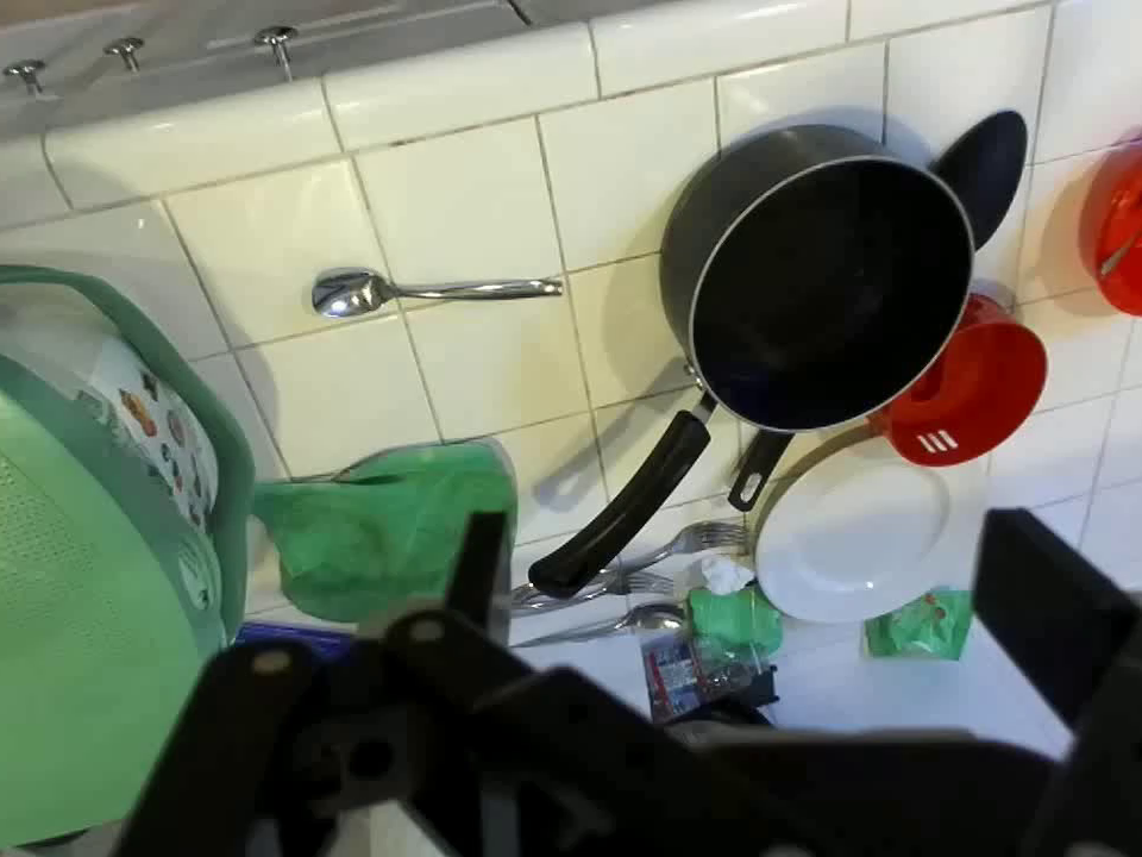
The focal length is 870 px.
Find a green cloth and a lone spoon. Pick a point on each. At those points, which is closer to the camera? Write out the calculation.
Green cloth: at (375, 536), depth ≈ 65.8 cm
Lone spoon: at (358, 292), depth ≈ 55.5 cm
Comparison: 55.5 < 65.8
Closer: lone spoon
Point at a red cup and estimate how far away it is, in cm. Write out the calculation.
Pixel: (976, 388)
Edges: (914, 463), (1023, 326)
Size in the image = sqrt((1023 - 914)^2 + (463 - 326)^2) = 175 px
Physical size ≈ 12.1 cm
Distance = focal length * physical size / size in the image = 870 * 12.1 / 175 = 60.2 cm
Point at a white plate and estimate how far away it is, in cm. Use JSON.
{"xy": [864, 542], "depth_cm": 75.3}
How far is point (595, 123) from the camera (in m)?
0.53
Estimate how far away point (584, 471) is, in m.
0.68
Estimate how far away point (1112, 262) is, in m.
0.61
